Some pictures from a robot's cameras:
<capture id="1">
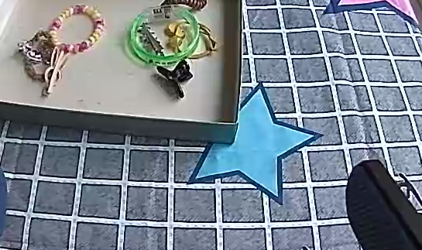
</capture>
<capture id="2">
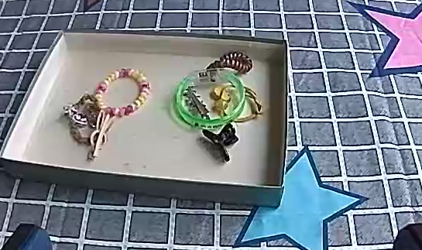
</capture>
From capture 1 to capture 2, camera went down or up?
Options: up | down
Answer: up
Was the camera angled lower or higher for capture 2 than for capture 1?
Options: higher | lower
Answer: higher
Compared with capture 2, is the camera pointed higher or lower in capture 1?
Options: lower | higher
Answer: lower
